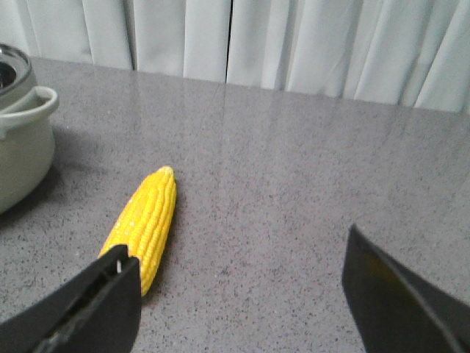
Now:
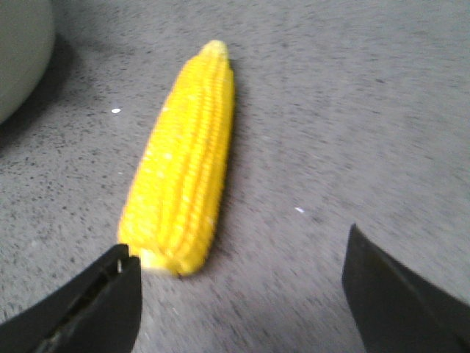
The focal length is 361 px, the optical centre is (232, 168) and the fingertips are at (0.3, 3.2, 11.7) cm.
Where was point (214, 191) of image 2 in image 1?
[158, 247]
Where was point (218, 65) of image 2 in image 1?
[167, 179]
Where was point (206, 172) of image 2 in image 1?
[155, 235]
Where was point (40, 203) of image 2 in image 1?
[27, 264]
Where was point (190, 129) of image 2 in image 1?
[147, 210]
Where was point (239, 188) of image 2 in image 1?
[174, 255]
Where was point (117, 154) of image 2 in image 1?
[89, 234]
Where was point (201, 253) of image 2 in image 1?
[147, 282]
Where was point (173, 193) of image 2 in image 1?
[134, 243]
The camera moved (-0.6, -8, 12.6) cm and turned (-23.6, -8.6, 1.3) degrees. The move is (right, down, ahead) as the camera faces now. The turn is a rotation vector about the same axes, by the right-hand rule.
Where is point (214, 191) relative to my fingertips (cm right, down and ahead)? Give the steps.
Match in image 1: (158, 247)
Lens distortion: small
Corrected for the turn = (158, 247) rotated by (23.6, 8.6, -1.3) degrees = (214, 97)
Shift in y = 97 - 191 = -94 px
Pixels from centre = 97 - 168 = -71 px
Depth = (focal length * move down - pixels from centre * move ahead) / shift = (361 * (-8) - (-71) * 12.6) / (-94) = (-2888 - (-894.6)) / (-94) = -1993.4 / (-94) = 21.2 cm
Right of the camera = (x - centre x) * depth / focal length = (214 - 232) * 21.2 / 361 = -1.1 cm
Down from the camera = (y - centre y) * depth / focal length = (191 - 168) * 21.2 / 361 = 1.4 cm
From the fingertips = (right, down, depth) - fingertips = (-1.1, 1.4, 21.2) - (0.3, 3.2, 11.7) = (-1.4, -1.8, 9.5) cm
Is that point where the fingertips would close? no
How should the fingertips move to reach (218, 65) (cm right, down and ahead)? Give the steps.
Match in image 1: (167, 179)
Lens distortion: small
Corrected for the turn = (167, 179) rotated by (23.6, 8.6, -1.3) degrees = (218, 25)
Shift in y = 25 - 65 = -40 px
Pixels from centre = 25 - 168 = -143 px
Depth = (focal length * move down - pixels from centre * move ahead) / shift = (361 * (-8) - (-143) * 12.6) / (-40) = (-2888 - (-1801.8)) / (-40) = -1086.2 / (-40) = 27.2 cm
Right of the camera = (x - centre x) * depth / focal length = (218 - 232) * 27.2 / 361 = -1.1 cm
Down from the camera = (y - centre y) * depth / focal length = (65 - 168) * 27.2 / 361 = -7.8 cm
From the fingertips = (right, down, depth) - fingertips = (-1.1, -7.8, 27.2) - (0.3, 3.2, 11.7) = (-1.4, -11.0, 15.5) cm
Is that point where the fingertips would close? no
